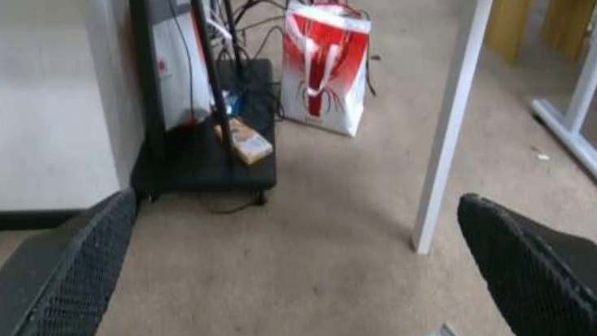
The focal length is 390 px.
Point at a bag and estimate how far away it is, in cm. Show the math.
Location: (326, 34)
Edge pixels: (283, 64), (365, 71)
Apparent size = √((365 − 283)² + (71 − 64)²) = 82 px
True size ≈ 28.4 cm
Distance = focal length × true size / apparent size = 390 × 28.4 / 82 = 135.1 cm
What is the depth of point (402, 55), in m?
1.892
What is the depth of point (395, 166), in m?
1.288
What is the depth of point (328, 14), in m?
1.313
